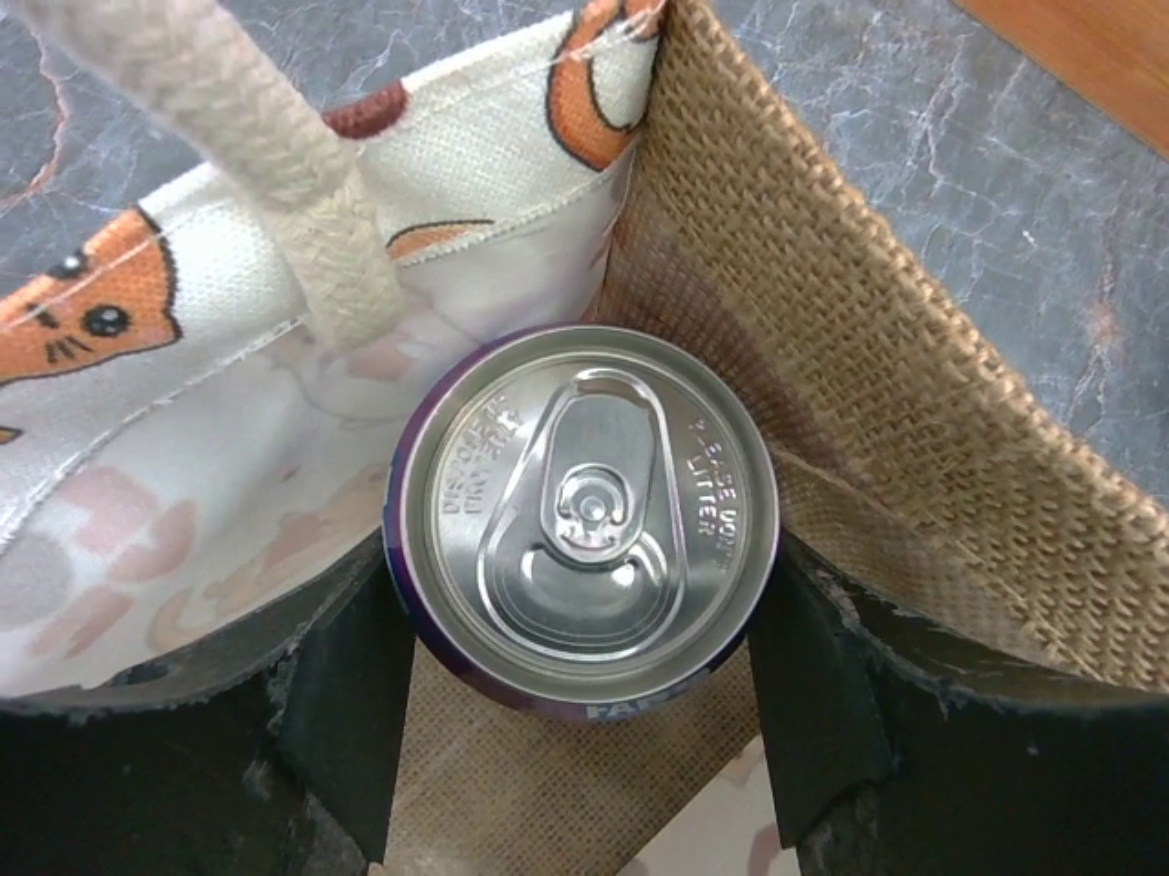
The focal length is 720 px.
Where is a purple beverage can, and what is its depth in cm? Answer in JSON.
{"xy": [581, 521], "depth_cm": 10.2}
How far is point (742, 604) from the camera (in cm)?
10.2
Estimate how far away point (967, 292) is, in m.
0.23
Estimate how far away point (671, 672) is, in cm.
9.9
